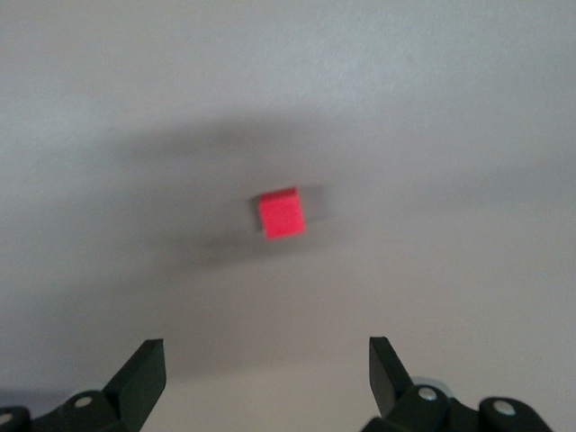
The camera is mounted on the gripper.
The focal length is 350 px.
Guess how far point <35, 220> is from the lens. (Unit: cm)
34.1 centimetres
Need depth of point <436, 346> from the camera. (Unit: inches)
15.5 inches
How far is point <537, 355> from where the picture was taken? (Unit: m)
0.398 metres
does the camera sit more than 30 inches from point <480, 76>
nope
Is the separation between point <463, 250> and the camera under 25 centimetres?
nope
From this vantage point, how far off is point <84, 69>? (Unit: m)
0.297 metres
